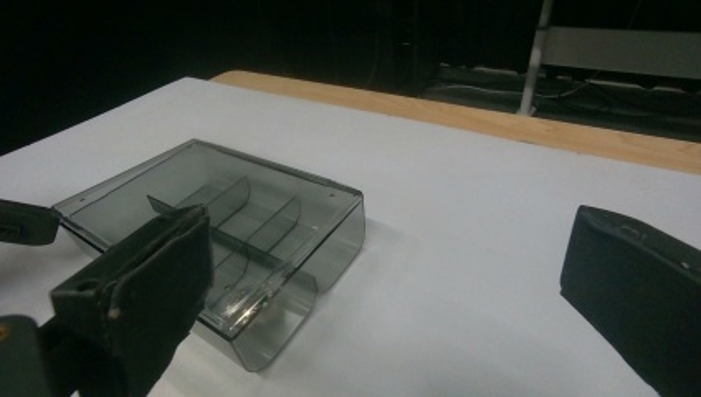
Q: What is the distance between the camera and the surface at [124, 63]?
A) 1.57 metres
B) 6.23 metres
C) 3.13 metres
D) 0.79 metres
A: D
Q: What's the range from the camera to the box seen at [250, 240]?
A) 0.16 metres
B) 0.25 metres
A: B
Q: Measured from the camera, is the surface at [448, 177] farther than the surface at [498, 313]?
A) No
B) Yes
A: B
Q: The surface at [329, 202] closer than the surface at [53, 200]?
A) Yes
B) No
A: A
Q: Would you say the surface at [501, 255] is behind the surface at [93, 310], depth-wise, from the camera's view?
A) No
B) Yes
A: B
